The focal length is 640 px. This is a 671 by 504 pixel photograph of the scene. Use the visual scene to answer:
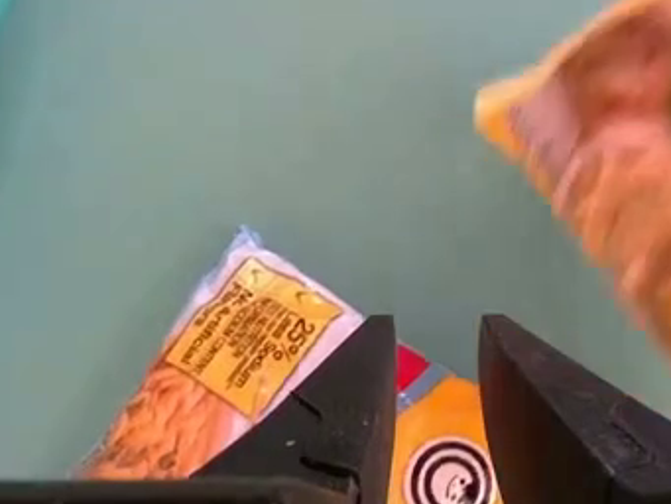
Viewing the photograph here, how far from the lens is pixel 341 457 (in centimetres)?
6.3

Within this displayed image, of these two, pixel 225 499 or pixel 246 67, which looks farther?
pixel 246 67

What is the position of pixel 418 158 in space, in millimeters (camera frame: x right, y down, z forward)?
(30, -33, 228)

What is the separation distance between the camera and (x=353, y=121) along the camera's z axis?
0.233 metres

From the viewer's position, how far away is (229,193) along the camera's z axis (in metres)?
0.226

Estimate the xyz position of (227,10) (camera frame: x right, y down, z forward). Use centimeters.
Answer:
(-4.1, -9.2, 25.0)

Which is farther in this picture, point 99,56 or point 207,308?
point 99,56

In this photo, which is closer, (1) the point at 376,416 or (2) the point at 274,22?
(1) the point at 376,416

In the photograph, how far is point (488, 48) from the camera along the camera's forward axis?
24.1 centimetres

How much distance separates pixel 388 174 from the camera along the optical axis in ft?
0.742

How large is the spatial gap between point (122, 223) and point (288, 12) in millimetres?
101

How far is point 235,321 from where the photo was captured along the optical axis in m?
0.189

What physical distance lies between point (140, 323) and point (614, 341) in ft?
0.506

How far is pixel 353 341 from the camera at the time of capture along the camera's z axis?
0.309 ft

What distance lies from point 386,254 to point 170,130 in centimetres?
8.9

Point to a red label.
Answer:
(410, 369)

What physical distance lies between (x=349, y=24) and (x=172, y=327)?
5.20 inches

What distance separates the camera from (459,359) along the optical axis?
0.674 feet
